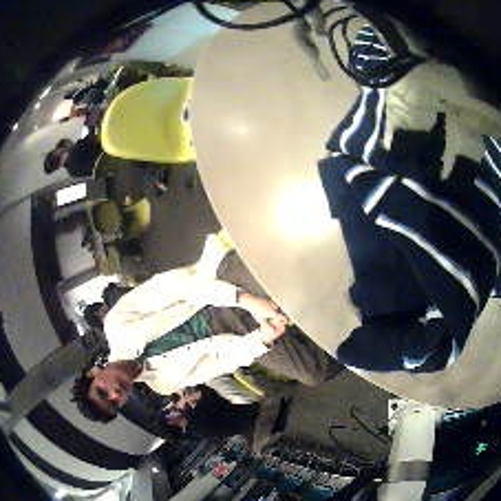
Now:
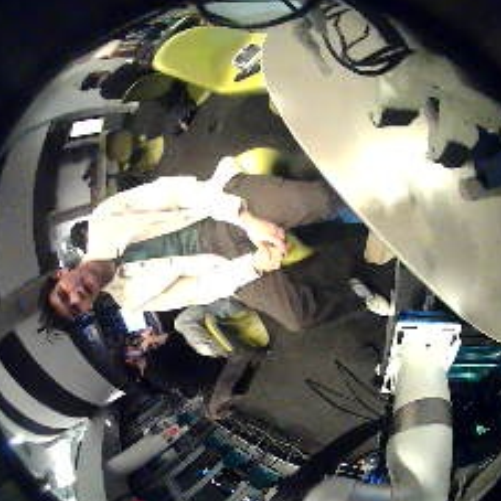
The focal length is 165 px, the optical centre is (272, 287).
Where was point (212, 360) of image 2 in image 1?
[247, 407]
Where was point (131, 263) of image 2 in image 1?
[154, 357]
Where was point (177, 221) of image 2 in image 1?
[184, 313]
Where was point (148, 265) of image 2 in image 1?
[170, 356]
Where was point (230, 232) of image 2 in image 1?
[234, 313]
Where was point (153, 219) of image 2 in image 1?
[162, 317]
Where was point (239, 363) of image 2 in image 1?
[272, 404]
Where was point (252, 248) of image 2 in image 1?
[258, 324]
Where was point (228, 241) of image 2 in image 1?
[234, 320]
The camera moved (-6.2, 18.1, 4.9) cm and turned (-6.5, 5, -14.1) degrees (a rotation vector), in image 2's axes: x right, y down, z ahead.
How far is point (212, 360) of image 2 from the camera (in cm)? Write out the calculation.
In image 1: (247, 407)
Lens distortion: too large to triangulate
Depth: about 109.3 cm
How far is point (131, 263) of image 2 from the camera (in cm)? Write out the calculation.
In image 1: (154, 357)
Lens distortion: too large to triangulate
Depth: about 45.4 cm
